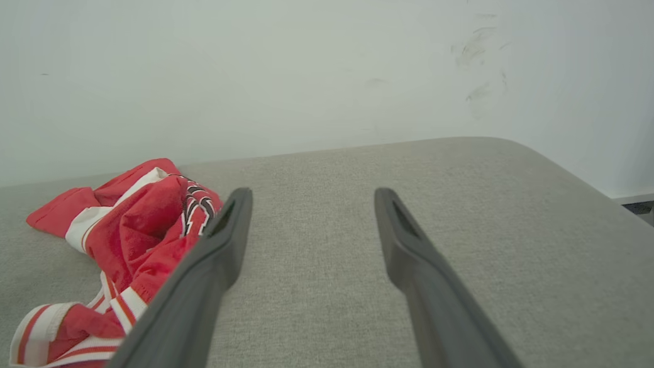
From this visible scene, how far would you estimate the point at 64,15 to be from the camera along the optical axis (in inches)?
20.41

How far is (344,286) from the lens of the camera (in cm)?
25.0

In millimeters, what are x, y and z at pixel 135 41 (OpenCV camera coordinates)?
(-360, -268, 548)

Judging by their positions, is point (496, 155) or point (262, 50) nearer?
point (496, 155)

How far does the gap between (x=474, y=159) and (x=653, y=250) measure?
0.661ft

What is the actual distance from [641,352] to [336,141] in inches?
21.34

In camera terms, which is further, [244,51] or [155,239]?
[244,51]

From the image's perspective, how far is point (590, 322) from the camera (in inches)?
8.53

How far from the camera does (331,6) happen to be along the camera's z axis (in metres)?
0.54

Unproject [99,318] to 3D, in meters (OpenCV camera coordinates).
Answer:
(-0.142, 0.084, 0.181)

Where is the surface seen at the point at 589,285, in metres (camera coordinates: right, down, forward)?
(0.205, 0.079, 0.244)

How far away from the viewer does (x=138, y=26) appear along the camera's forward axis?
536mm

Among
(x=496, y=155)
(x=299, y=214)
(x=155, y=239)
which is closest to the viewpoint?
(x=155, y=239)

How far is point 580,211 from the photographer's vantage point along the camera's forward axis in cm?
32.2

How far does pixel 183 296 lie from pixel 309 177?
0.34 m

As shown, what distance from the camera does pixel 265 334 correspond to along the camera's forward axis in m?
0.22

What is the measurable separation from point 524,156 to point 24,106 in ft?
3.04

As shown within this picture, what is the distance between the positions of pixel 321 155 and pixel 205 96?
299 millimetres

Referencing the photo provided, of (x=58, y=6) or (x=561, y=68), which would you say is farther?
(x=561, y=68)

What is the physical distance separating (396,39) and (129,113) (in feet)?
1.82

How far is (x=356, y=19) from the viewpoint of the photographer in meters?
0.56

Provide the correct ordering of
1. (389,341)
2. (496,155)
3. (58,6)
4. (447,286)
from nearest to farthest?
1. (447,286)
2. (389,341)
3. (496,155)
4. (58,6)

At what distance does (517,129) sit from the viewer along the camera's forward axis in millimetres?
677
